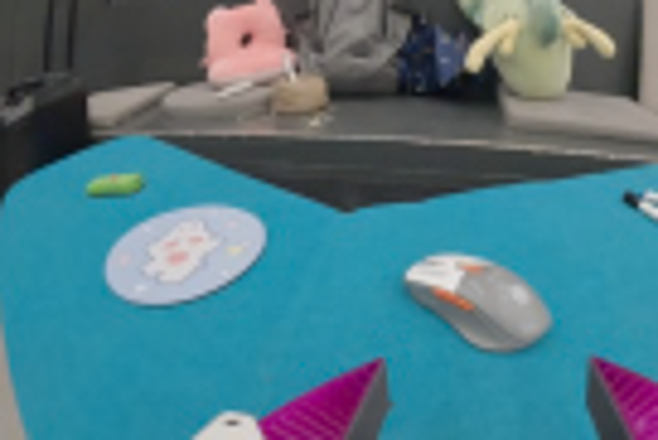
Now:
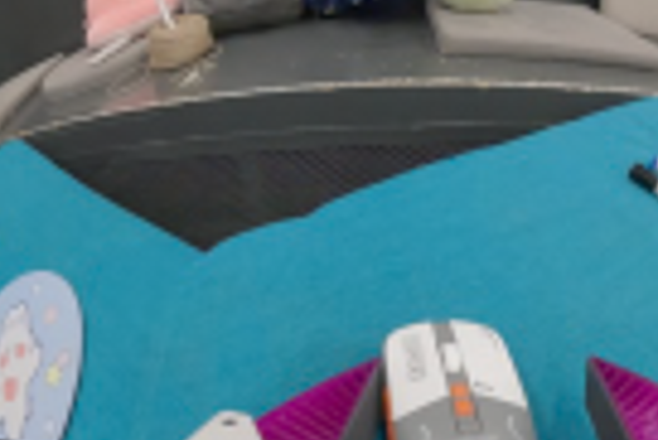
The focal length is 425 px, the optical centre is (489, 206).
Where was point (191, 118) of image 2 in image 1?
[318, 150]
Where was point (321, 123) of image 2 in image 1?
[417, 167]
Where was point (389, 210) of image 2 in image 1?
[468, 203]
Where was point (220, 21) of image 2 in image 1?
[333, 85]
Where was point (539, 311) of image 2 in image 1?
[549, 248]
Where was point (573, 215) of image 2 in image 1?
[580, 215]
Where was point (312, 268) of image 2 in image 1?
[422, 221]
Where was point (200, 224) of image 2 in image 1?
hidden
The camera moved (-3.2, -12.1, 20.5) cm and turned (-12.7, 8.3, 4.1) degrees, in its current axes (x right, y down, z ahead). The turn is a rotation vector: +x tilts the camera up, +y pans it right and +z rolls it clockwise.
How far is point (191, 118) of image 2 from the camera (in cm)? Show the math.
In image 1: (318, 150)
Lens distortion: too large to triangulate
Estimated depth ≈ 48.6 cm
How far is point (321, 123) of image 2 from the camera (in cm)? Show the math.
In image 1: (417, 167)
Lens distortion: too large to triangulate
Estimated depth ≈ 54.7 cm
